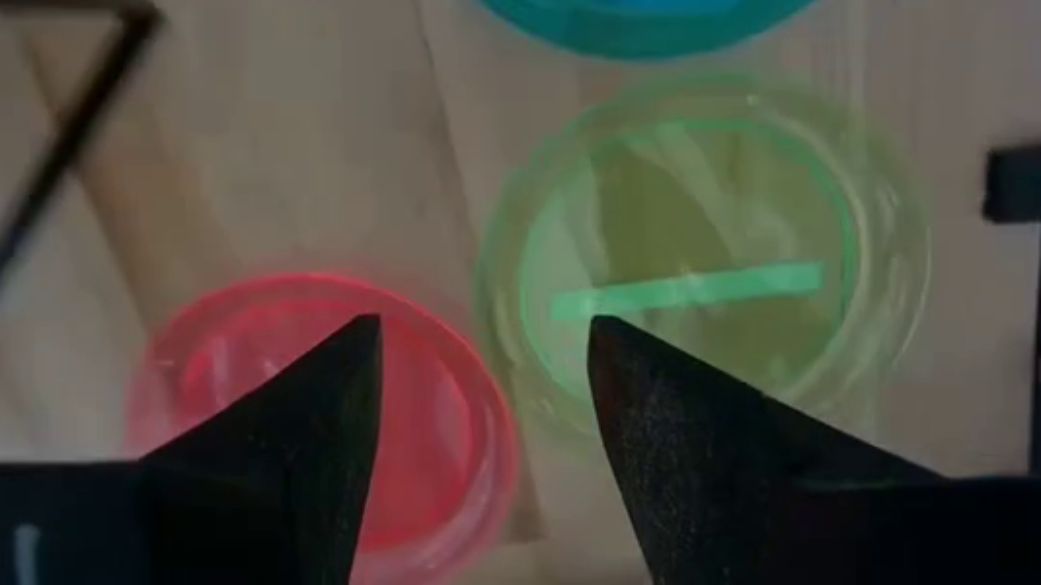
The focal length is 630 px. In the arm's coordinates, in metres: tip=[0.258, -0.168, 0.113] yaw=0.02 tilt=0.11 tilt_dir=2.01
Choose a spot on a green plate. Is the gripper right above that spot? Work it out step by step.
Green plate: pixel (704, 262)
Where the gripper would land: (484, 208)
Error right in the picture ≈ 0.083 m
Error up in the picture ≈ -0.021 m
Picture right, in the arm's axes = (cos(yaw), sin(yaw)) = (cos(0.02), sin(0.02)) = (1.000, 0.020)
Picture up, in the arm's axes = (-sin(yaw), cos(yaw)) = (-0.020, 1.000)
Move = error right × picture right + error up × picture up = 0.083 × (1.000, 0.020) + (-0.021) × (-0.020, 1.000) = (0.083, -0.019) m
Goal = tip + move = (0.258, -0.168) + (0.083, -0.019) = (0.341, -0.187) m
Length of the move = √(0.083² + (-0.019)²) = 0.085 m
Lined up (within 0.02 m)? 0.085 ≥ 0.02, so no
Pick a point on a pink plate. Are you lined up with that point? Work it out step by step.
Pink plate: pixel (439, 435)
Where the gripper would land: (484, 208)
Error right in the picture ≈ -0.017 m
Error up in the picture ≈ -0.099 m
Picture right, in the arm's axes = (cos(yaw), sin(yaw)) = (cos(0.02), sin(0.02)) = (1.000, 0.020)
Picture up, in the arm's axes = (-sin(yaw), cos(yaw)) = (-0.020, 1.000)
Move = error right × picture right + error up × picture up = -0.017 × (1.000, 0.020) + (-0.099) × (-0.020, 1.000) = (-0.015, -0.099) m
Goal = tip + move = (0.258, -0.168) + (-0.015, -0.099) = (0.243, -0.267) m
Length of the move = √((-0.015)² + (-0.099)²) = 0.100 m
Lined up (within 0.02 m)? 0.100 ≥ 0.02, so no
